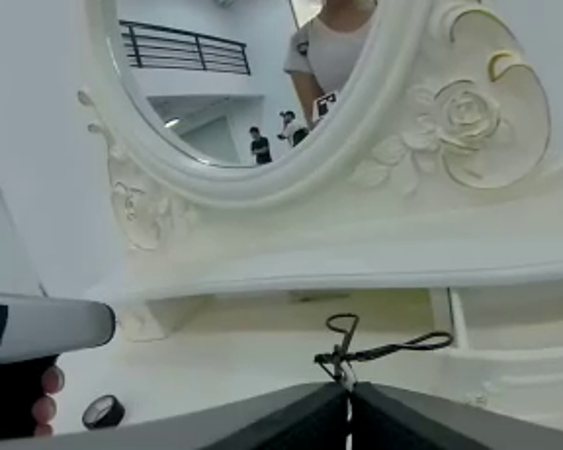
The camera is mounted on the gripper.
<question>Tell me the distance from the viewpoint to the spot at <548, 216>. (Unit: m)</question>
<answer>It's roughly 0.190 m from the lens.</answer>
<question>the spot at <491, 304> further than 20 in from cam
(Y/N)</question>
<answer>N</answer>
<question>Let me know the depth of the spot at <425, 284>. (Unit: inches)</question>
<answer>Approximately 7.5 in.</answer>
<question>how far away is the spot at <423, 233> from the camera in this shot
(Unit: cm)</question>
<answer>25.1 cm or so.</answer>
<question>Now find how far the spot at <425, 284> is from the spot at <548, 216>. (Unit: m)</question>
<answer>Close to 0.137 m.</answer>
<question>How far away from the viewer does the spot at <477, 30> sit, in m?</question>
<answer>About 0.202 m from the camera.</answer>
